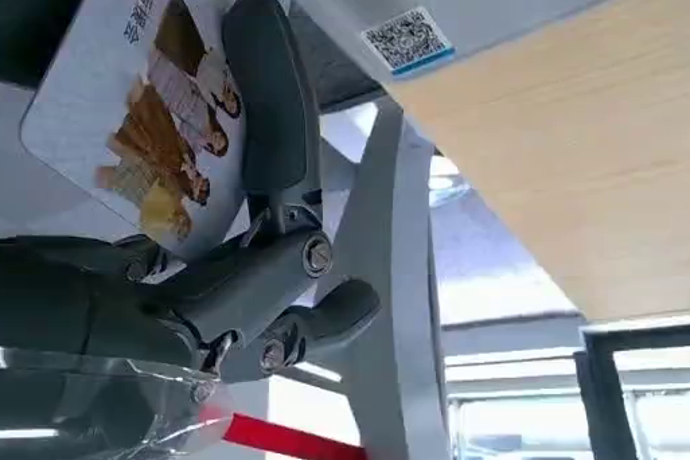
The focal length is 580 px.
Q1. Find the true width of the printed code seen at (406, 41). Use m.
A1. 0.020

